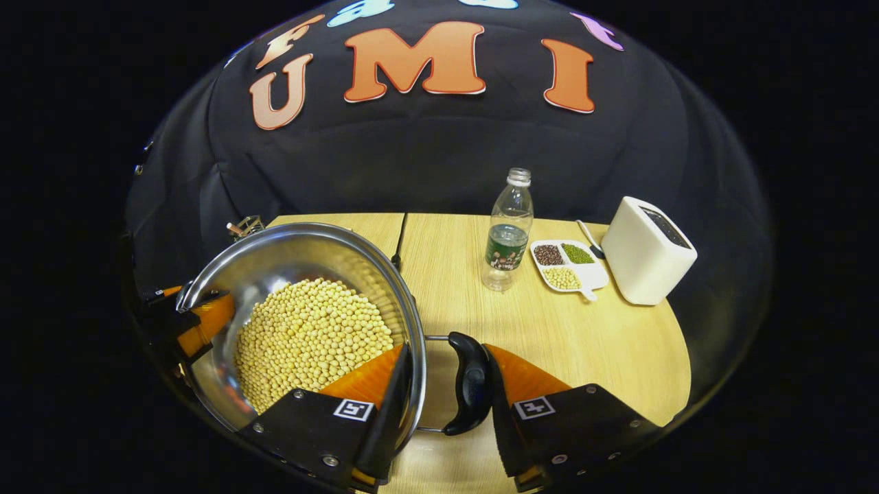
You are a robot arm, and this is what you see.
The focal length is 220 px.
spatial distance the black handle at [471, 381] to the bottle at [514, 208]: 9 in
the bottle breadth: 2 in
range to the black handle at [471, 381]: 4 in
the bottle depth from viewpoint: 11 in
